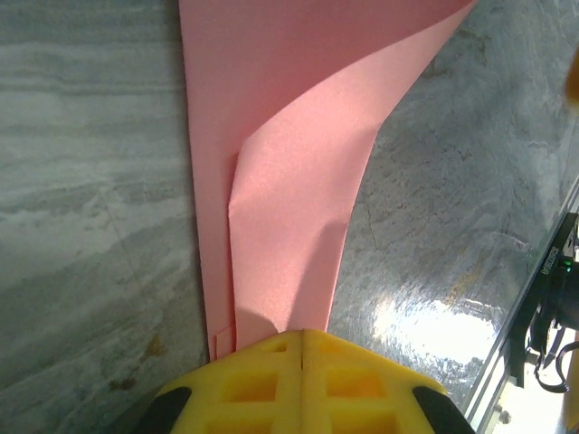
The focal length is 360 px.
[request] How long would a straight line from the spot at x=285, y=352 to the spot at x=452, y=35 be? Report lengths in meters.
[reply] roughly 0.135 meters
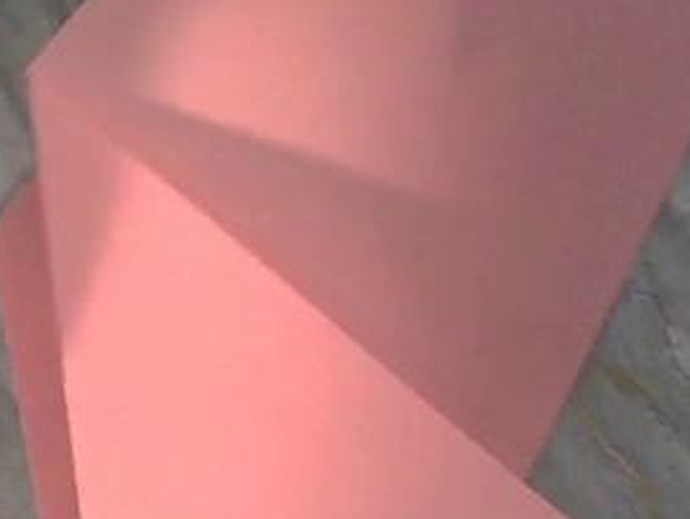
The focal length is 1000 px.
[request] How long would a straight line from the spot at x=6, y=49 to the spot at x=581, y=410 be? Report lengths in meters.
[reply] roughly 0.121 meters
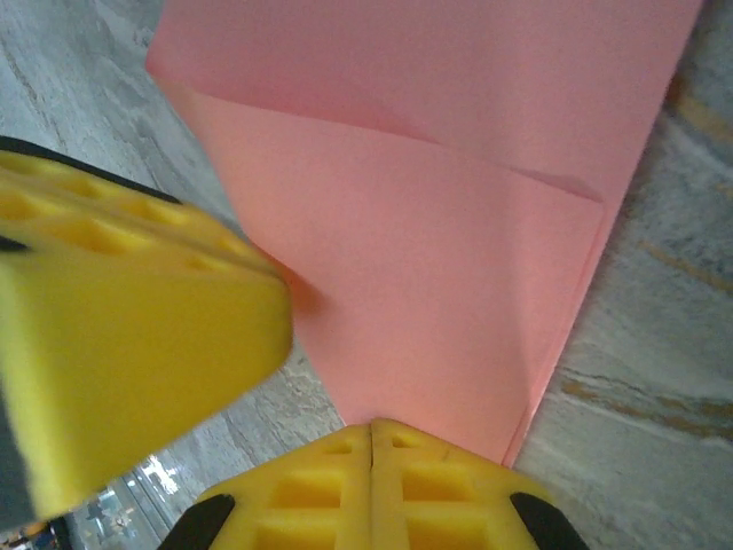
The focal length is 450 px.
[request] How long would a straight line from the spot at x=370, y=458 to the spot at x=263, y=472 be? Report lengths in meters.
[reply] roughly 0.017 meters
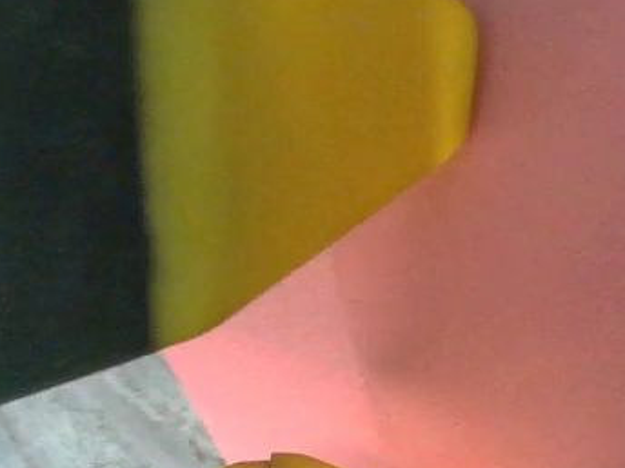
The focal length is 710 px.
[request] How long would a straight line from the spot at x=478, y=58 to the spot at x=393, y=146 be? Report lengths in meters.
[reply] roughly 0.018 meters
